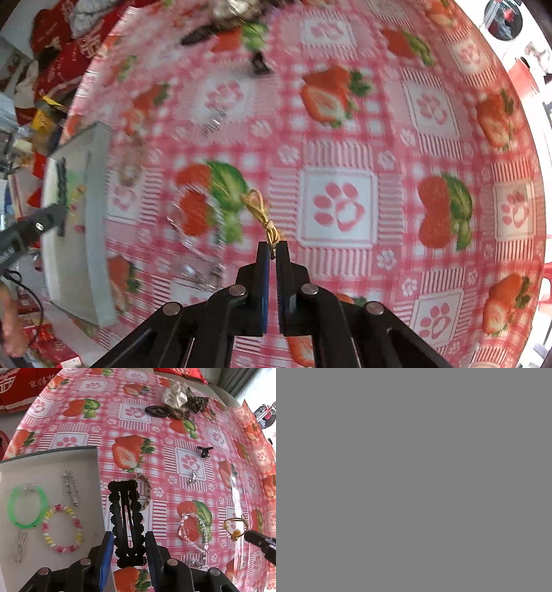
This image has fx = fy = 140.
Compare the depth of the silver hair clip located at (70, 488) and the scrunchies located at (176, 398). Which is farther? scrunchies
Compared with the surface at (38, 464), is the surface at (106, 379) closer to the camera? no
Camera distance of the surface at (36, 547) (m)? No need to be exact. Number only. 0.15
